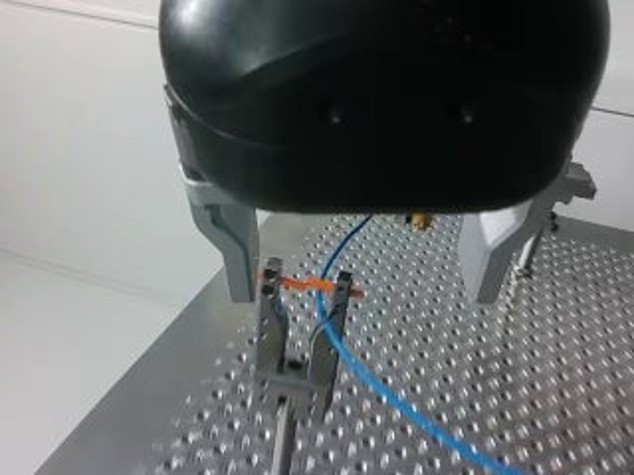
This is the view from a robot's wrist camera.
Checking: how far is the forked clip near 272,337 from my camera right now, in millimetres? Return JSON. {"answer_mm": 223}
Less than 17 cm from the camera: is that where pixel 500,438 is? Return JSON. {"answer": false}
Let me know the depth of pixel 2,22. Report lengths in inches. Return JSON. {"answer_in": 53.3}
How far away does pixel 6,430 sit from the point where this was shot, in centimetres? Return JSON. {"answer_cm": 120.4}
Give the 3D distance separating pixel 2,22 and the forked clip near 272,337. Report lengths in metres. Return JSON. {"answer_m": 1.417}
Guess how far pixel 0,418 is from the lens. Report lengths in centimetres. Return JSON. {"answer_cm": 122.7}
